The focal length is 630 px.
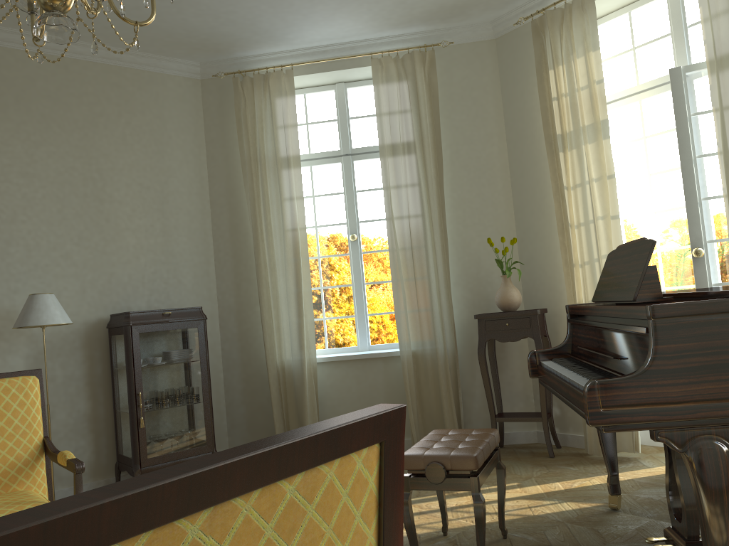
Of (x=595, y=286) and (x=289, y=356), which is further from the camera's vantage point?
(x=289, y=356)

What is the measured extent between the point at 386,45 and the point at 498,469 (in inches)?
151

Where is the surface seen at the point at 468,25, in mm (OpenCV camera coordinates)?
(898, -2135, 5433)

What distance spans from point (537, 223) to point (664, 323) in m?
3.13

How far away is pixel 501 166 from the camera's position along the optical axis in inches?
215

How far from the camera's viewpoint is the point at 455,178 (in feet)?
18.0

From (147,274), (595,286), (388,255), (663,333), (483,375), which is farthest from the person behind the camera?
(388,255)

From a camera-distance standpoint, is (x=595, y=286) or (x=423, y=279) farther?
(x=423, y=279)

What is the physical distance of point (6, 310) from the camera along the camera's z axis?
4.66 meters

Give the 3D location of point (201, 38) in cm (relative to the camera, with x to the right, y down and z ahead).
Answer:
(-136, -195, 524)

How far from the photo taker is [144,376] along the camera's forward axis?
15.4ft

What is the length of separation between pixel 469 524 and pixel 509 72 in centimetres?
372

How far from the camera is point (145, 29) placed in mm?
4989

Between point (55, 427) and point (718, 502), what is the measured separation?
14.5 ft

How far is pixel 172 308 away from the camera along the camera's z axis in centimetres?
543

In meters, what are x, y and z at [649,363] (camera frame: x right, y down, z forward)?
(0.99, 0.31, 2.18)

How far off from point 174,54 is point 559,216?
3.54 metres

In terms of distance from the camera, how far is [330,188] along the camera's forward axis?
5946 millimetres

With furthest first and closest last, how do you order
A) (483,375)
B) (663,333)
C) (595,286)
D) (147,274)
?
(147,274) > (483,375) > (595,286) > (663,333)

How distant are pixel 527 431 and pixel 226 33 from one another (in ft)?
13.6

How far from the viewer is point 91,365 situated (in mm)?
4982

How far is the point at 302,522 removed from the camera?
0.74 m
